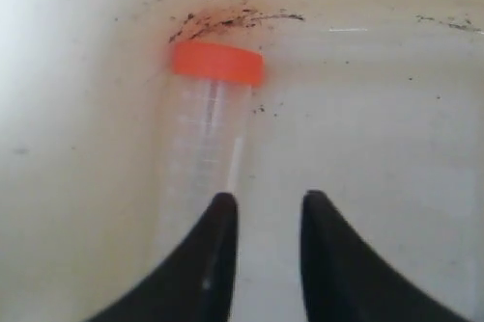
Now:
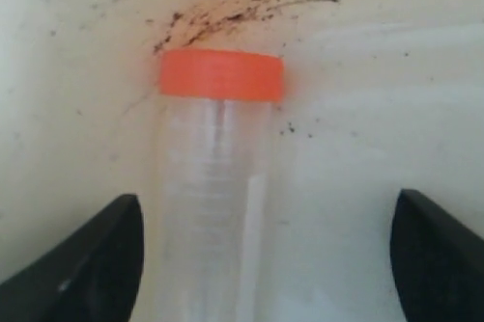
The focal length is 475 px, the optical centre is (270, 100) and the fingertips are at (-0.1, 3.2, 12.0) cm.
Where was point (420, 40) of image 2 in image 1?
[357, 54]
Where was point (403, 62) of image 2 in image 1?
[344, 68]
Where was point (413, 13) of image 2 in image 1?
[354, 34]
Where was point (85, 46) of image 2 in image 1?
[131, 31]
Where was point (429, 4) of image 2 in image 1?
[364, 29]
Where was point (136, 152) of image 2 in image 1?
[149, 115]
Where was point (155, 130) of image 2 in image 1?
[162, 100]
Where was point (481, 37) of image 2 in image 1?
[397, 55]
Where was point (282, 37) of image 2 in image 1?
[259, 41]
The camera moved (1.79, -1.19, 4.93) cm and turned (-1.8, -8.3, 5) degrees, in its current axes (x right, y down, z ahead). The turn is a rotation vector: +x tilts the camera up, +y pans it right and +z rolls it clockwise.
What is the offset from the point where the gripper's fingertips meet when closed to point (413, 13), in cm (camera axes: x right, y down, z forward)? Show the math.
Same point in image 1: (354, 34)
Lens distortion: small
With the camera's turn undone = (354, 34) rotated by (1.8, 8.3, -5) degrees = (421, 6)
Disparity in x = 421 - 413 = 8 px, too small to triangulate
Depth by eye: about 12.7 cm
Right of the camera = (x - centre x) * depth / focal length = (413 - 270) * 12.7 / 475 = 3.8 cm
Down from the camera = (y - centre y) * depth / focal length = (13 - 100) * 12.7 / 475 = -2.3 cm
From the fingertips = (right, down, depth) - fingertips = (3.8, -2.3, 12.7) - (-0.1, 3.2, 12.0) = (3.9, -5.5, 0.7) cm
Would the fingertips close on that exact spot? no
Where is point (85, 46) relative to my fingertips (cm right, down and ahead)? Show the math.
Same point in image 1: (131, 31)
Lens distortion: small
With the camera's turn undone = (131, 31) rotated by (1.8, 8.3, -5) degrees = (197, 27)
Disparity in x = 197 - 85 = 112 px
Pixels from centre = 197 - 270 = -73 px
Depth = (focal length * move right - pixels from centre * move ahead) / disparity = (475 * 1.79 - (-73) * 4.93) / 112 = (850.25 - (-359.89)) / 112 = 1210.14 / 112 = 10.8 cm
Right of the camera = (x - centre x) * depth / focal length = (85 - 270) * 10.8 / 475 = -4.2 cm
Down from the camera = (y - centre y) * depth / focal length = (46 - 100) * 10.8 / 475 = -1.2 cm
From the fingertips = (right, down, depth) - fingertips = (-4.2, -1.2, 10.8) - (-0.1, 3.2, 12.0) = (-4.1, -4.4, -1.2) cm
Would the fingertips close on that exact spot? no
